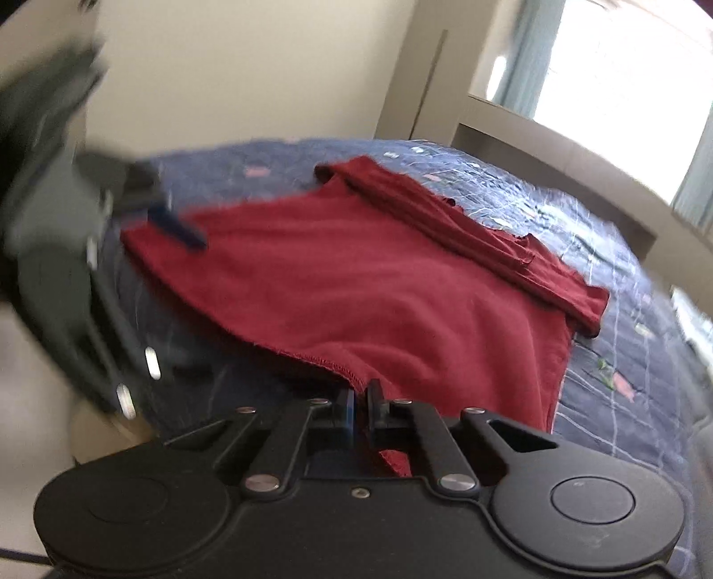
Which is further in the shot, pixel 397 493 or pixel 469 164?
pixel 469 164

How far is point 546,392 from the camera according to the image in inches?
9.38

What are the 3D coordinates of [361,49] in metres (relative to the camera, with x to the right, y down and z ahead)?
(-0.006, -1.515, 1.533)

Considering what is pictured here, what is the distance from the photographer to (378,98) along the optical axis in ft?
6.343

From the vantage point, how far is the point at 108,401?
0.103 m

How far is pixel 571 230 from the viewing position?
817mm

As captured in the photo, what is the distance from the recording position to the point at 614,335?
382 mm

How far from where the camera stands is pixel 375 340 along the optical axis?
0.235m

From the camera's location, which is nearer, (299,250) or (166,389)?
(166,389)

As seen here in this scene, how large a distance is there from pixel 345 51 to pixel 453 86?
2.295ft

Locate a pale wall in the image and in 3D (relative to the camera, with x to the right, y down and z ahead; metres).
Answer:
(245, 67), at (-0.520, -1.064, 1.134)

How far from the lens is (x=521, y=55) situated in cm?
164.4

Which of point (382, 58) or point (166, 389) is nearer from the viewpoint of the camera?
point (166, 389)

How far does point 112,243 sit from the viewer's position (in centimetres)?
27.7

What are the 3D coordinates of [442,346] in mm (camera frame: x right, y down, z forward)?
(58, 29, 236)

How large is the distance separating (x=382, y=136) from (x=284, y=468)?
2400 millimetres

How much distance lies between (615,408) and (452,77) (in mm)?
2098

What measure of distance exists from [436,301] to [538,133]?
185.3 cm
